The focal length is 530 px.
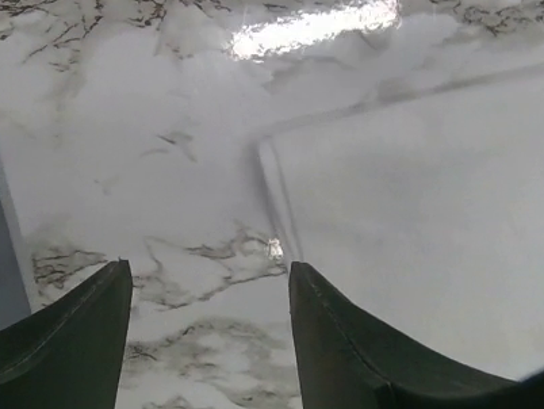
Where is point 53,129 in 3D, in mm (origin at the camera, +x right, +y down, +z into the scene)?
(-97, -33, 228)

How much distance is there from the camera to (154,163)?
0.742 feet

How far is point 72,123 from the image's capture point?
0.743ft

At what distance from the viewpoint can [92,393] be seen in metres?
0.105

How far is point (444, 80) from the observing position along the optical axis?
0.203 metres

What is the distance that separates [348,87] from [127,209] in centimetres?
10.8

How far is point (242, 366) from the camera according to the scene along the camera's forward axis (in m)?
0.246

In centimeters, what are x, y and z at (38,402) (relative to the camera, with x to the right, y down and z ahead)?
(-3.5, 3.0, 7.7)

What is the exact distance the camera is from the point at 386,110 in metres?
0.208

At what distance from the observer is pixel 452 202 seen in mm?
214

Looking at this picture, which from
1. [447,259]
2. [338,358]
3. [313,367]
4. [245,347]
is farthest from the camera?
[245,347]

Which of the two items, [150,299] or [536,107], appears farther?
[150,299]

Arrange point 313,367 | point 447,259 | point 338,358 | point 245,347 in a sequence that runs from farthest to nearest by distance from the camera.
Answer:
point 245,347 → point 447,259 → point 313,367 → point 338,358

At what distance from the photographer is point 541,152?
20.5 cm

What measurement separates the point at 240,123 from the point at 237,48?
0.030 meters

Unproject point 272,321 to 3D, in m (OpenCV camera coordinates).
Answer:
(0.000, 0.052, 0.238)

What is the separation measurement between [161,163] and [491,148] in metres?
0.132

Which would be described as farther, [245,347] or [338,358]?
[245,347]

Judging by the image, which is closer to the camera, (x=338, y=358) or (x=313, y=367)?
(x=338, y=358)

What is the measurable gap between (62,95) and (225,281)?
108 mm

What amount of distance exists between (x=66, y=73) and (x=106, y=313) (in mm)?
141

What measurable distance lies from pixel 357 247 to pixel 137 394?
0.133m

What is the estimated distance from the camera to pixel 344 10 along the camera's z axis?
20.1 centimetres
